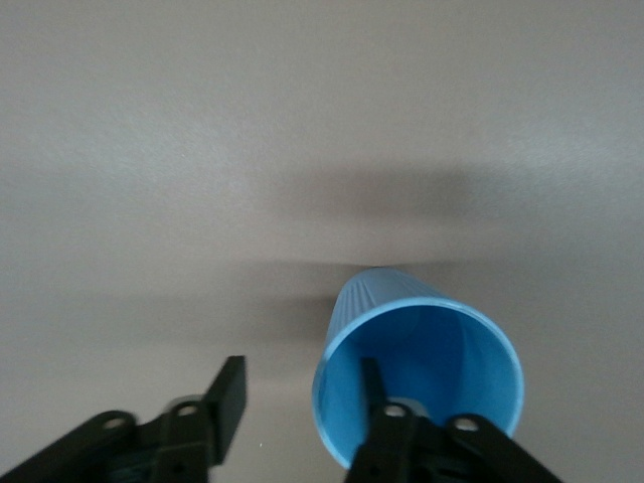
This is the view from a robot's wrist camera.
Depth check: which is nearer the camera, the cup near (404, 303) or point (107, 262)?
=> The cup near (404, 303).
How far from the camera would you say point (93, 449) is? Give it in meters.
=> Roughly 0.097 m.
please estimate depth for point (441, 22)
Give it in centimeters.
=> Roughly 22.2 cm.
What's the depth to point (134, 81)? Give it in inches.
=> Roughly 8.8 in.
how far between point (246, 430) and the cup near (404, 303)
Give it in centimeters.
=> Roughly 18.1 cm.
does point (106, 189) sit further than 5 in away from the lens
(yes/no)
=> Yes.
